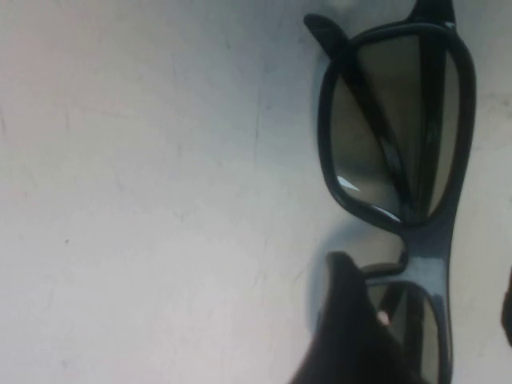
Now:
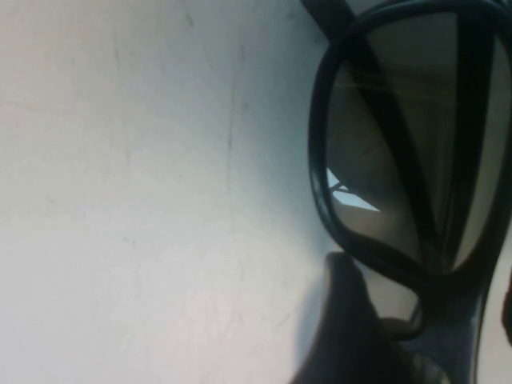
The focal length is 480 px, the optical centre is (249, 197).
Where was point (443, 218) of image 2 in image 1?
[417, 189]
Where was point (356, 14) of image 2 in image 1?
[349, 39]
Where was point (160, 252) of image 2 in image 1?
[201, 224]
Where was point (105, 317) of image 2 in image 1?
[156, 279]
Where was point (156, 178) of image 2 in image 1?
[199, 164]
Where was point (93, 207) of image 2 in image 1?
[149, 189]
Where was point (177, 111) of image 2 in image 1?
[216, 112]
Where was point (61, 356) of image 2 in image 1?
[119, 315]
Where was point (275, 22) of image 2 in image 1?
[290, 44]
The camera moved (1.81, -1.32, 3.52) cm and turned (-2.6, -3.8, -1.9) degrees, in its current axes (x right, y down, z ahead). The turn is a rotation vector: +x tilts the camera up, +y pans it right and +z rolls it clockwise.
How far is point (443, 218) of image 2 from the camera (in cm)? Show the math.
Same point in image 1: (417, 189)
Lens distortion: small
Corrected for the turn = (417, 189) rotated by (2.6, 3.8, 1.9) degrees = (454, 173)
Parallax in y = 173 - 218 = -45 px
Pixels from centre = 173 - 197 = -24 px
Depth = (focal length * move down - pixels from centre * move ahead) / parallax = (480 * (-1.32) - (-24) * 3.52) / (-45) = (-633.6 - (-84.48)) / (-45) = -549.12 / (-45) = 12.2 cm
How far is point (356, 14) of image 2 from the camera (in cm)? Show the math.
Same point in image 1: (349, 39)
Lens distortion: small
Corrected for the turn = (349, 39) rotated by (2.6, 3.8, 1.9) degrees = (390, 16)
Parallax in x = 390 - 356 = 34 px
Pixels from centre = 390 - 249 = 141 px
Depth = (focal length * move right - pixels from centre * move ahead) / parallax = (480 * 1.81 - 141 * 3.52) / 34 = (868.8 - 496.32) / 34 = 372.48 / 34 = 11.0 cm
